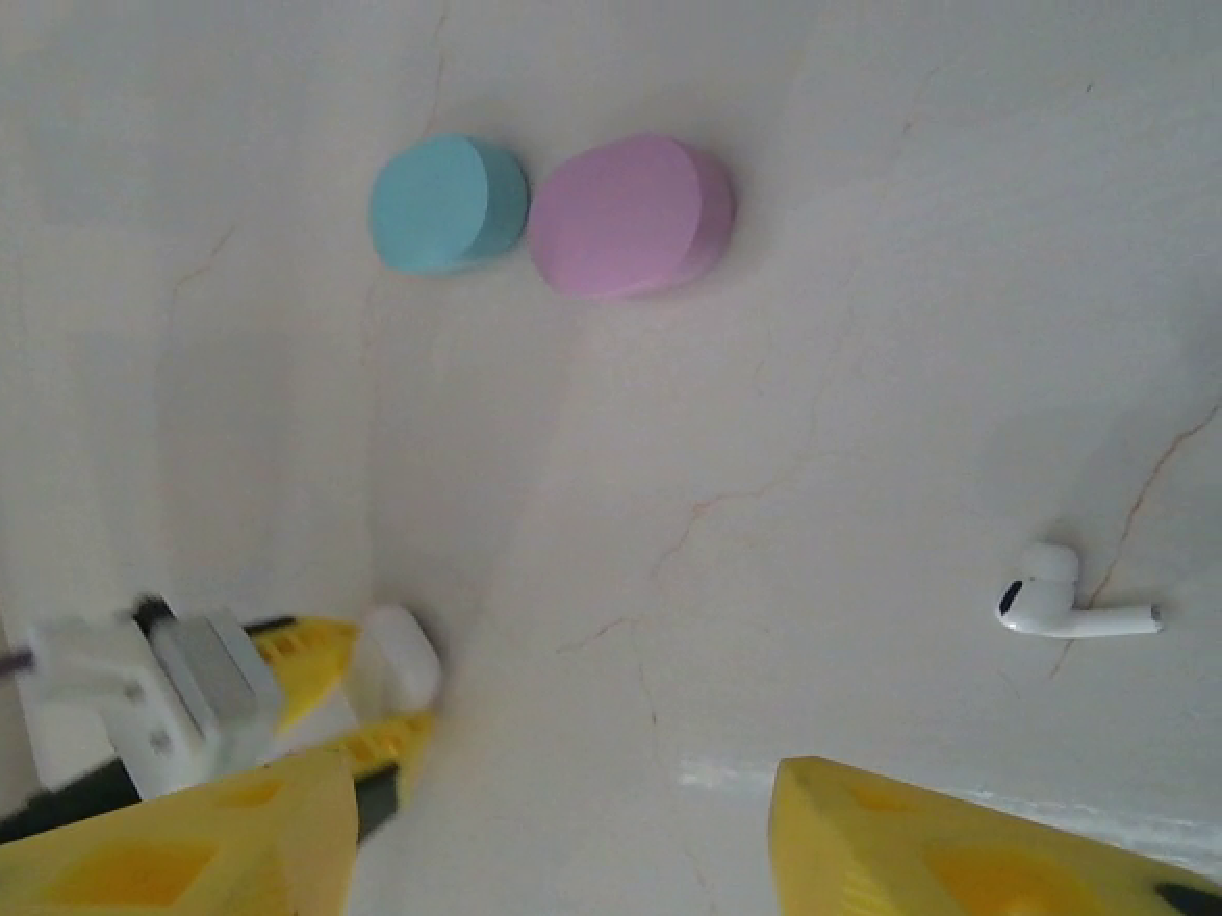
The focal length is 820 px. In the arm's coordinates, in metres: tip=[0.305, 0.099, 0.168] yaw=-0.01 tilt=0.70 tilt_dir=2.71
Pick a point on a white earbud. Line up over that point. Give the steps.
White earbud: at (1068, 600)
Where the gripper would land: (920, 540)
Gap right in the picture ~ 0.036 m
Gap up in the picture ~ -0.008 m
Picture right, in the arm's axes = (cos(yaw), sin(yaw)) = (cos(-0.01), sin(-0.01)) = (1.000, -0.010)
Picture up, in the arm's axes = (-sin(yaw), cos(yaw)) = (0.010, 1.000)
Move = gap right * picture right + gap up * picture up = 0.036 * (1.000, -0.010) + (-0.008) * (0.010, 1.000) = (0.036, -0.008) m
New position = tip + move = (0.305, 0.099) + (0.036, -0.008) = (0.341, 0.091) m
Distance to move = sqrt(0.036**2 + (-0.008)**2) = 0.037 m
Lined up before moving (within 0.02 m)? 0.037 >= 0.02, so no
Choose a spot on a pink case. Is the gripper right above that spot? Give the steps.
Pink case: at (631, 213)
Where the gripper would land: (920, 540)
Gap right in the picture ~ -0.074 m
Gap up in the picture ~ 0.084 m
Picture right, in the arm's axes = (cos(yaw), sin(yaw)) = (cos(-0.01), sin(-0.01)) = (1.000, -0.010)
Picture up, in the arm's axes = (-sin(yaw), cos(yaw)) = (0.010, 1.000)
Move = gap right * picture right + gap up * picture up = -0.074 * (1.000, -0.010) + 0.084 * (0.010, 1.000) = (-0.073, 0.085) m
New position = tip + move = (0.305, 0.099) + (-0.073, 0.085) = (0.232, 0.184) m
Distance to move = sqrt((-0.073)**2 + 0.085**2) = 0.112 m
Lined up (within 0.02 m)? 0.112 >= 0.02, so no
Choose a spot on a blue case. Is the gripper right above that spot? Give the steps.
Blue case: at (450, 202)
Where the gripper would land: (920, 540)
Gap right in the picture ~ -0.144 m
Gap up in the picture ~ 0.094 m
Picture right, in the arm's axes = (cos(yaw), sin(yaw)) = (cos(-0.01), sin(-0.01)) = (1.000, -0.010)
Picture up, in the arm's axes = (-sin(yaw), cos(yaw)) = (0.010, 1.000)
Move = gap right * picture right + gap up * picture up = -0.144 * (1.000, -0.010) + 0.094 * (0.010, 1.000) = (-0.143, 0.095) m
New position = tip + move = (0.305, 0.099) + (-0.143, 0.095) = (0.162, 0.194) m
Distance to move = sqrt((-0.143)**2 + 0.095**2) = 0.172 m
Lined up (within 0.02 m)? 0.172 >= 0.02, so no
